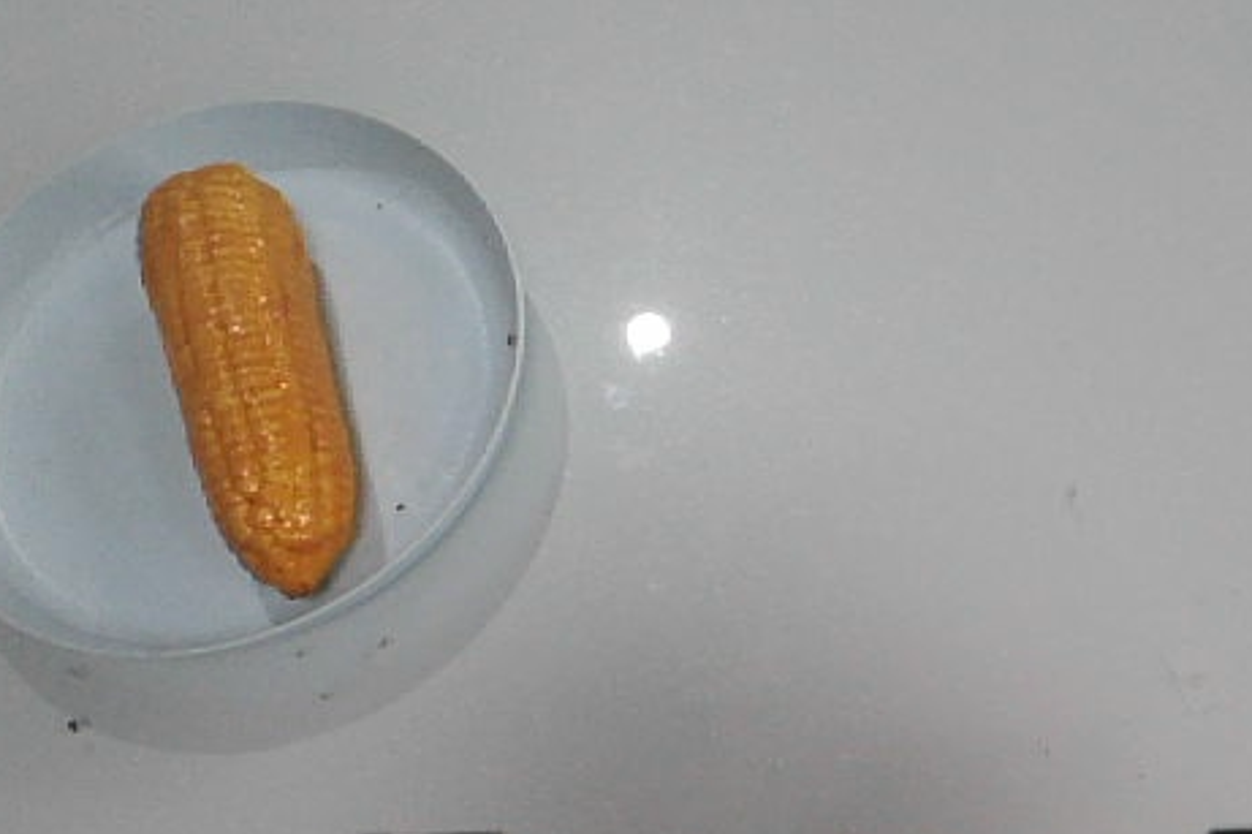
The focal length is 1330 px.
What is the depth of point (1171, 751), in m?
0.353
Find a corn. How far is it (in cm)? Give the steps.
Location: (226, 267)
Edges: (199, 170), (317, 592)
Span in pixels = sqrt((317 - 199)**2 + (592 - 170)**2) = 438 px
Real span ~ 12.8 cm
Depth = focal length * real span / span in pixels = 1330 * 12.8 / 438 = 38.9 cm
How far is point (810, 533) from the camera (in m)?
0.382
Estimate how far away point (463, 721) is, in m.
0.370
